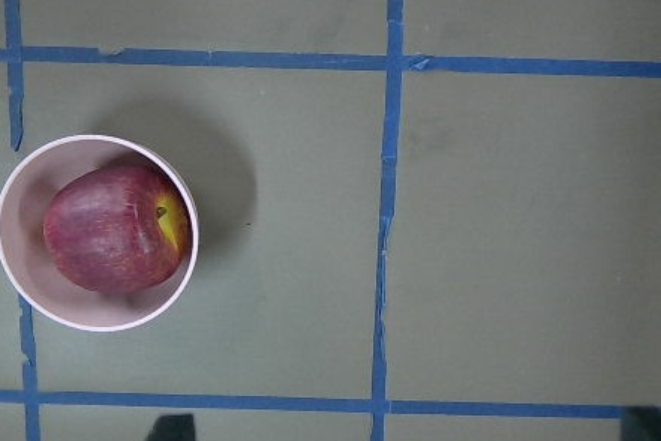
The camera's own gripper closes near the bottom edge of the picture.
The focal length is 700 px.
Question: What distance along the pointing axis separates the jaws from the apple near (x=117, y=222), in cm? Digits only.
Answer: 24.6

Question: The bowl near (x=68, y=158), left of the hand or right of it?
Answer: left

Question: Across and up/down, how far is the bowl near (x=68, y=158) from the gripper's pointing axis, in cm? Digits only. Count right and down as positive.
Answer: (-19.2, -4.0)

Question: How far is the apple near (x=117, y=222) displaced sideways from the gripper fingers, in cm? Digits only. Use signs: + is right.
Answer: -15.1

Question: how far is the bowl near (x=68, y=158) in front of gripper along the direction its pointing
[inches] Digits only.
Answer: 11.0

